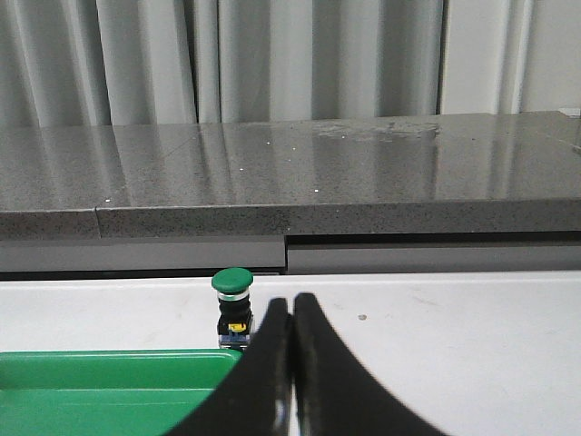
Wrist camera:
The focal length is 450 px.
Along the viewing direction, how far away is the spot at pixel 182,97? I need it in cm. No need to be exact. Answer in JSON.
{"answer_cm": 111}

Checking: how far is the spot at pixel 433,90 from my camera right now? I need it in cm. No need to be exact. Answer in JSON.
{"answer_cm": 109}

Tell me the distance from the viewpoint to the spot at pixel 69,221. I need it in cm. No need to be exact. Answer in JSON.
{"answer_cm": 55}

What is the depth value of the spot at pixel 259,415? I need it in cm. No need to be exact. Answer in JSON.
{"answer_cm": 7}

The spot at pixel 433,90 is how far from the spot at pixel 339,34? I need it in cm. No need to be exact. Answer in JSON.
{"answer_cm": 26}

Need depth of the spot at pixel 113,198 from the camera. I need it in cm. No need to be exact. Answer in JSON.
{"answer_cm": 58}

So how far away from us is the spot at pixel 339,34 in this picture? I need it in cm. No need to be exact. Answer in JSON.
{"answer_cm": 108}

